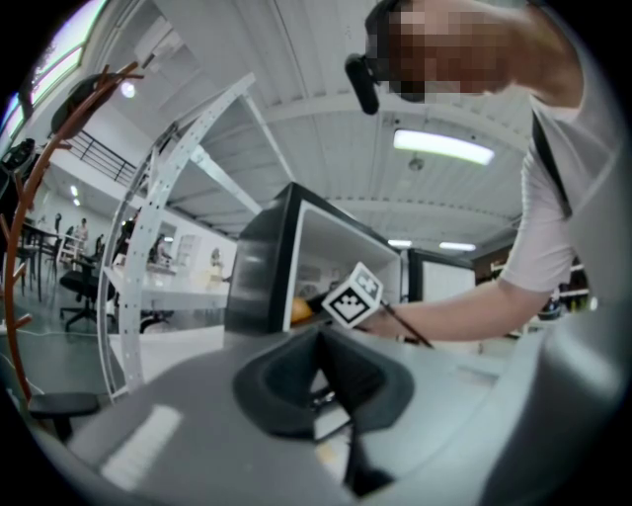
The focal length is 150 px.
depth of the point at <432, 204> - 246 centimeters
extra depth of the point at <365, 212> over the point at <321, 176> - 86 centimeters
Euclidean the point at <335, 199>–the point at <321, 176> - 68 centimeters
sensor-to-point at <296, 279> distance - 42 centimeters
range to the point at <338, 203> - 290 centimeters
